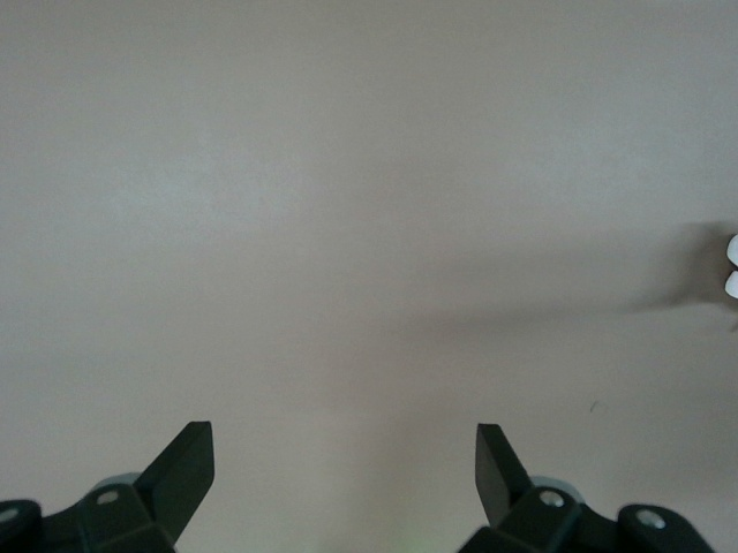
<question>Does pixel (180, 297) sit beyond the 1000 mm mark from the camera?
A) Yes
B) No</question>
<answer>B) No</answer>
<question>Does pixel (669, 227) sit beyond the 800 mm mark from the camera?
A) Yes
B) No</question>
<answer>B) No</answer>
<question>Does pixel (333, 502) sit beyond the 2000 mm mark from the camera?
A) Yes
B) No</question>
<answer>B) No</answer>
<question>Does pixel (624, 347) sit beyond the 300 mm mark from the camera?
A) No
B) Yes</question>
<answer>B) Yes</answer>
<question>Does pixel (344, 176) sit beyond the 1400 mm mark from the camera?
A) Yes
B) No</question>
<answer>B) No</answer>
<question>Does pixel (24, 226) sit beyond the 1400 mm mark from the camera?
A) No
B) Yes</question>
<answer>A) No</answer>
